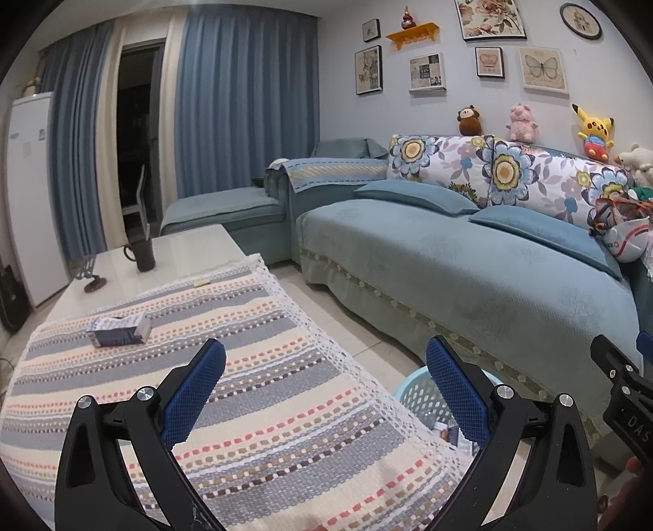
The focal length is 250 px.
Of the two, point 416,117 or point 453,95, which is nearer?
point 453,95

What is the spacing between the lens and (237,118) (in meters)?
1.954

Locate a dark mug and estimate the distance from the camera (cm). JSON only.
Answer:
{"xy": [143, 253], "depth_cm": 61.7}

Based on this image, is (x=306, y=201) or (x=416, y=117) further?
(x=416, y=117)

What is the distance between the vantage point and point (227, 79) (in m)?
1.731

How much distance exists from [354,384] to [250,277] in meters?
0.370

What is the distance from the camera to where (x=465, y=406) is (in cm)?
6.9

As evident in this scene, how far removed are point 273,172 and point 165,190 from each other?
3.953 feet

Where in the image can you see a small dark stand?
[95, 282]

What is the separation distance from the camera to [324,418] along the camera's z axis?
243 millimetres

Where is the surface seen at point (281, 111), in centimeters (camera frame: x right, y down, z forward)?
(-45.8, -160.8, 216.5)

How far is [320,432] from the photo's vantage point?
0.746 feet

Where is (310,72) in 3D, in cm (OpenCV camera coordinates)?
(-17.5, -215.0, 212.2)

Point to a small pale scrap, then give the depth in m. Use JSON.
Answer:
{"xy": [200, 282], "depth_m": 0.542}

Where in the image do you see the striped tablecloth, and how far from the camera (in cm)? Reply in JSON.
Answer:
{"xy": [252, 392], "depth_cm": 27.6}

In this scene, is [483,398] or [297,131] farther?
[297,131]

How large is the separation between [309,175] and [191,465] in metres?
1.270

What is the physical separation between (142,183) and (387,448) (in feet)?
11.348

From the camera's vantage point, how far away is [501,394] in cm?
6.0

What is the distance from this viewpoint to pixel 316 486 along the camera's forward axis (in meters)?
0.167

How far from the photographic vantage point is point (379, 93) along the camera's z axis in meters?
1.643
